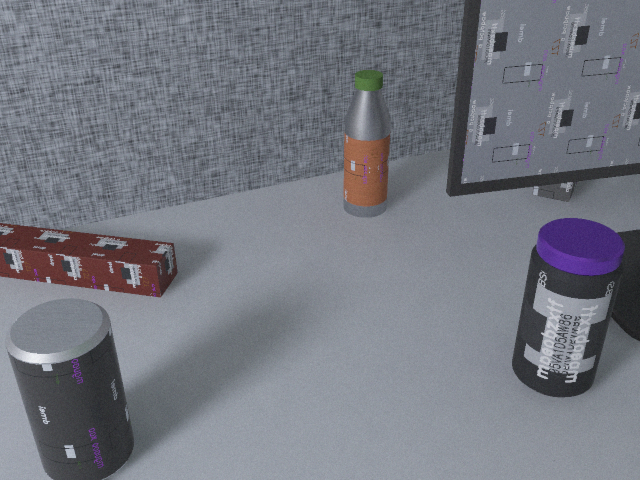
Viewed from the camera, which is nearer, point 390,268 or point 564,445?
point 564,445

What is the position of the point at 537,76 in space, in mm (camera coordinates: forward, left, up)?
(558, -169, 127)

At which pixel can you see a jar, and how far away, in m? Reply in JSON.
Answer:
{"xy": [567, 306], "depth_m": 0.529}

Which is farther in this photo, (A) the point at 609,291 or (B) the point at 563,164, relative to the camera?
(B) the point at 563,164

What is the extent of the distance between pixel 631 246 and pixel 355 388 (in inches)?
14.11

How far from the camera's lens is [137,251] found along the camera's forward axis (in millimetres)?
702

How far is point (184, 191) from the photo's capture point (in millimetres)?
1139

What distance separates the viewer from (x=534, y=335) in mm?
560

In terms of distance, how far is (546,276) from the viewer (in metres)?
0.530

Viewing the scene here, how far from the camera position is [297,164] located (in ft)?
3.942

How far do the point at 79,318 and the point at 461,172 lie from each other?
316 mm

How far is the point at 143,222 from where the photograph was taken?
2.699 ft

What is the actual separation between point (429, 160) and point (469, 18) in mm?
440

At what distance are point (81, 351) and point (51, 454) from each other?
3.62 inches

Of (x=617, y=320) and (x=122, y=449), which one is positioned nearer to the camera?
(x=122, y=449)

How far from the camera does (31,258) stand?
0.709 metres

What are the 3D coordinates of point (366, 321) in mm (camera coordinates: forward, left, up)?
(667, -43, -76)

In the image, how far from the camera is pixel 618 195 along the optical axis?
2.857 feet
